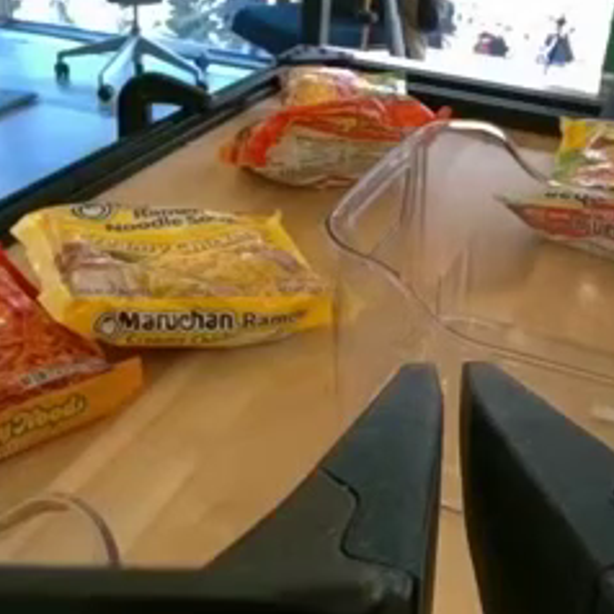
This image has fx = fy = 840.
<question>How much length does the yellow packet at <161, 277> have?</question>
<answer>Best guess, 0.138 m.</answer>
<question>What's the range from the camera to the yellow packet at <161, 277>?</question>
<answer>0.401 m, roughly.</answer>
